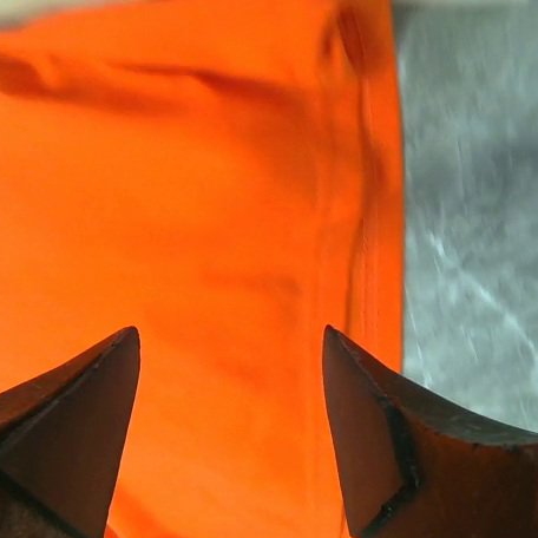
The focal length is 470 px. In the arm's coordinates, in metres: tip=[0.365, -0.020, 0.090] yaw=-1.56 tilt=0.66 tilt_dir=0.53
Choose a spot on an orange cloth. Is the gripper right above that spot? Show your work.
Orange cloth: pixel (177, 168)
Spot straight below the gripper: (295, 271)
Offset right in the image: about -0.058 m
Offset up in the image: about 0.046 m
Image right, in the arm's axes = (cos(yaw), sin(yaw)) = (cos(-1.56), sin(-1.56)) = (0.011, -1.000)
Image up, in the arm's axes = (-sin(yaw), cos(yaw)) = (1.000, 0.011)
Move = offset right * image right + offset up * image up = -0.058 * (0.011, -1.000) + 0.046 * (1.000, 0.011) = (0.045, 0.059) m
Target = tip + move = (0.365, -0.020) + (0.045, 0.059) = (0.410, 0.039) m
Length of the move = sqrt(0.045^2 + 0.059^2) = 0.074 m
Lined up (within 0.02 m)? 0.074 >= 0.02, so no
